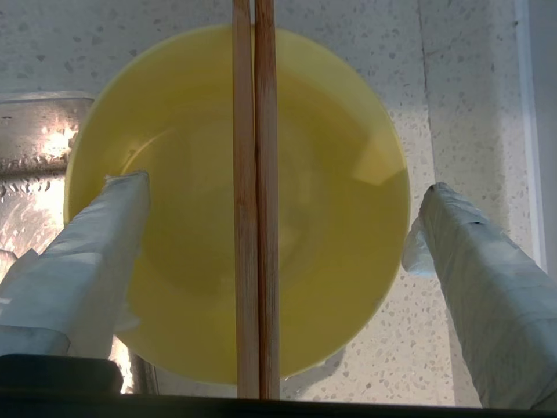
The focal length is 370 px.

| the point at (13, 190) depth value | 32.4 cm |
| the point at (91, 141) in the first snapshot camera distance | 11.8 cm |
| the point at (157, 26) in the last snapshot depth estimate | 18.4 cm |
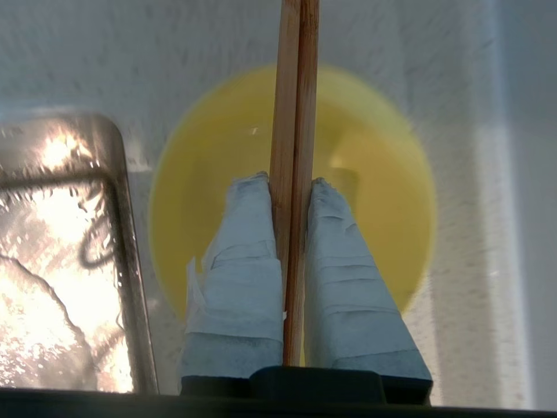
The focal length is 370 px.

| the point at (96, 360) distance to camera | 35.5 cm |
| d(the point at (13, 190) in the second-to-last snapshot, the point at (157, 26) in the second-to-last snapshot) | 24.2 cm |
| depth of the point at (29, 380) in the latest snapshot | 33.6 cm |
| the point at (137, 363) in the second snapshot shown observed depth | 36.6 cm |
